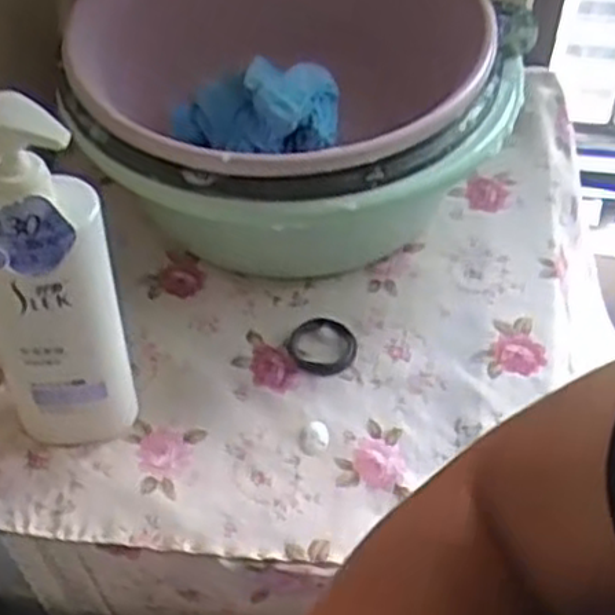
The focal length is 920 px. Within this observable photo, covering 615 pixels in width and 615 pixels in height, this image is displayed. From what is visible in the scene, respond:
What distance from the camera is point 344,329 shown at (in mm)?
771

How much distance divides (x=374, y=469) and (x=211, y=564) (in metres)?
0.142

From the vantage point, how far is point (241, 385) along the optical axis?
731 millimetres

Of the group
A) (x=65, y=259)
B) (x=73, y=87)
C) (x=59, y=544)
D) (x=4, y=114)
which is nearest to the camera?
(x=4, y=114)

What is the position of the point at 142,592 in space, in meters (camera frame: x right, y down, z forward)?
(-0.123, 0.211, 0.661)

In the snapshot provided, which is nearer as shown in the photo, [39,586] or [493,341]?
[39,586]

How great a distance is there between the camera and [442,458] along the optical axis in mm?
689

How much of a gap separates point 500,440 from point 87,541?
0.387 meters

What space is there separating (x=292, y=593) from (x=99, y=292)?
249mm

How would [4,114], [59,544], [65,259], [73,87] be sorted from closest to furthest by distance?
[4,114], [65,259], [59,544], [73,87]

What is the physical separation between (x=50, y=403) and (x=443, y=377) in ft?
1.001

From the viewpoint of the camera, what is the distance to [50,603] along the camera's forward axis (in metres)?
0.705

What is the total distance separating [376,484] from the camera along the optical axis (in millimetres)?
672

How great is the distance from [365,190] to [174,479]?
0.836 feet

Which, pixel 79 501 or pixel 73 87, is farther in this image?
pixel 73 87

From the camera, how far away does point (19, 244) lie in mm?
552

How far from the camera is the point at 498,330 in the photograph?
2.546 ft

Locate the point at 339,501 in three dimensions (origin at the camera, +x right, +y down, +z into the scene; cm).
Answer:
(2.3, 14.1, 66.0)

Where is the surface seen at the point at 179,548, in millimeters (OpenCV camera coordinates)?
(-90, 168, 628)

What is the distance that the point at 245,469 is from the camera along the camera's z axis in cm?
67.5

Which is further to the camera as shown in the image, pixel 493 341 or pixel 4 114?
pixel 493 341

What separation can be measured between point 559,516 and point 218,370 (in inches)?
18.53

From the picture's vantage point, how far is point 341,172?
0.695 m
